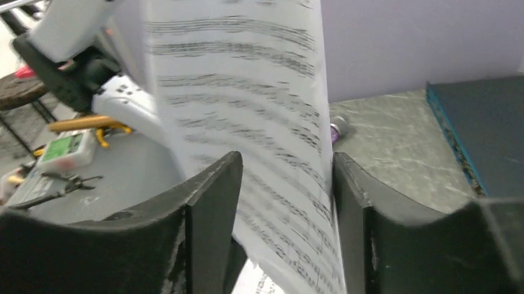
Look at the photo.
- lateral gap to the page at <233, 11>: Left: 0.03 m
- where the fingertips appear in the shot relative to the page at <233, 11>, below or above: Below
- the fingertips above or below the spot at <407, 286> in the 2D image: Above
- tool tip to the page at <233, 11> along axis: 0.06 m
